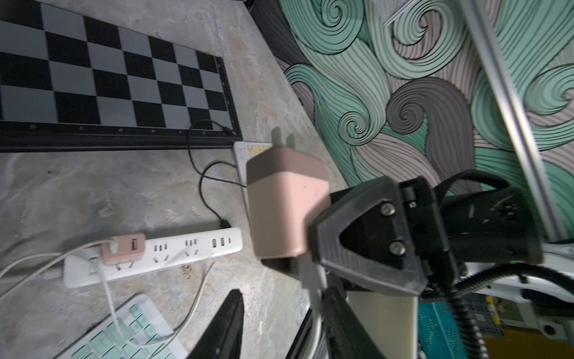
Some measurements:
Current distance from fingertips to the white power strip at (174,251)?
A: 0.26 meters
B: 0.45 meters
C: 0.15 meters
A
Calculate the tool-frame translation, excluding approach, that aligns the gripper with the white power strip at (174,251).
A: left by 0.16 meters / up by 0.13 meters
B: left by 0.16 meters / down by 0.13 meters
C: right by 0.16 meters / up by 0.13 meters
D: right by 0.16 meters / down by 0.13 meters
B
